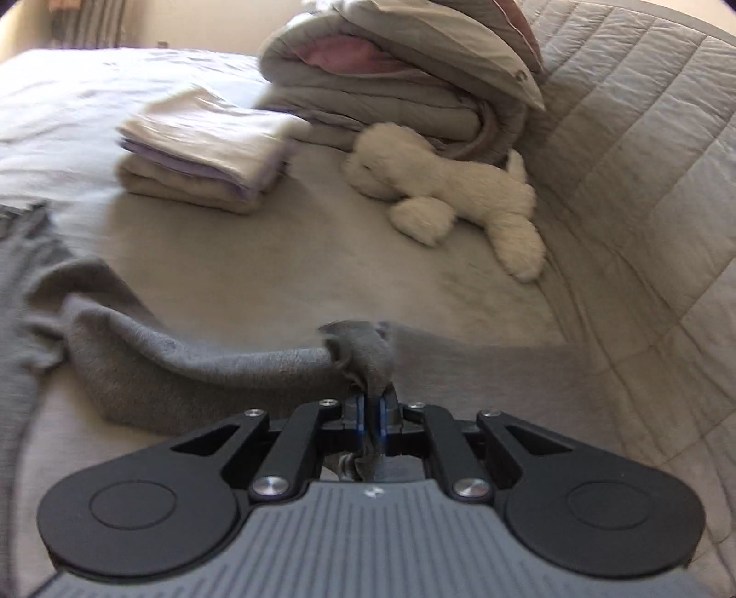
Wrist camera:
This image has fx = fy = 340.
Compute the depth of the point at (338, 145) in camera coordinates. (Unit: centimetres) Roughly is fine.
58
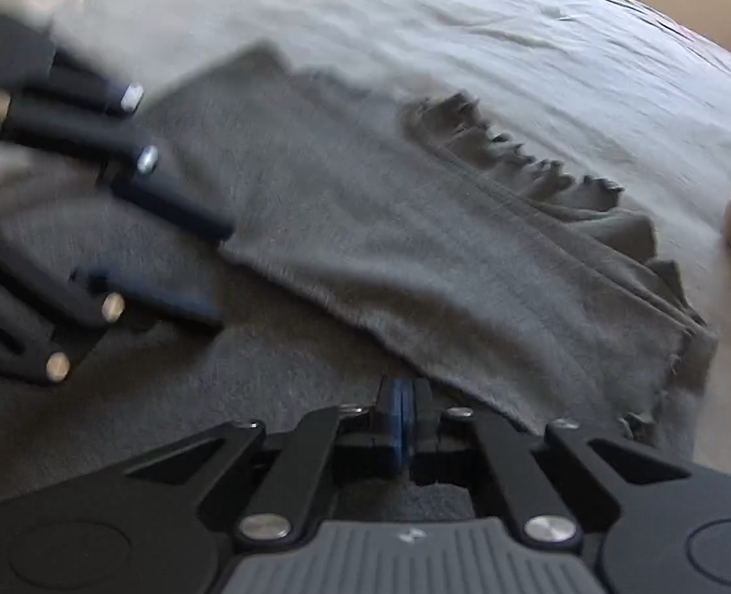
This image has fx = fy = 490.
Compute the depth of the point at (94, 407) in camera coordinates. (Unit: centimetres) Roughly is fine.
15
